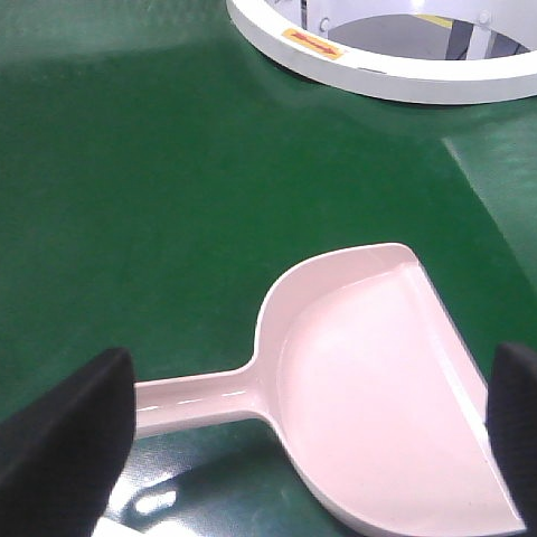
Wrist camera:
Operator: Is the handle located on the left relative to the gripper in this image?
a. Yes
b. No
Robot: a. Yes
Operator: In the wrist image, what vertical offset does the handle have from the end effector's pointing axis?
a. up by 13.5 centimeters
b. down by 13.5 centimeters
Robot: b. down by 13.5 centimeters
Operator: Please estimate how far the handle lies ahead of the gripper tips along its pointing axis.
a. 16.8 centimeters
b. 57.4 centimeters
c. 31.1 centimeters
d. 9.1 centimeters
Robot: a. 16.8 centimeters
